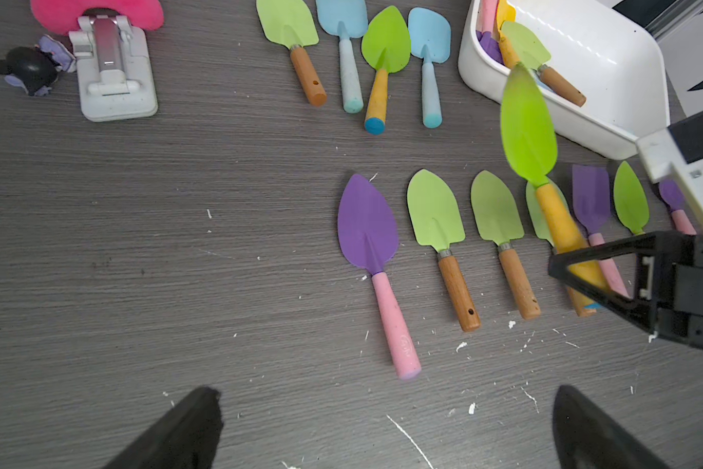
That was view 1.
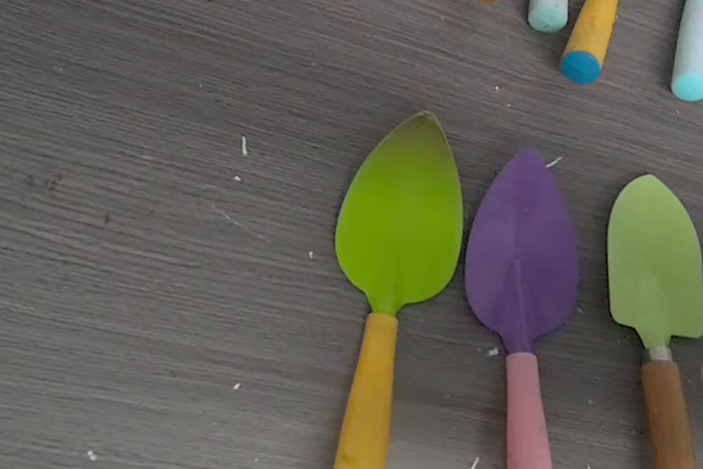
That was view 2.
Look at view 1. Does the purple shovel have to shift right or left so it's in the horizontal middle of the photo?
left

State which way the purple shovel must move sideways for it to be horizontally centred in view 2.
left

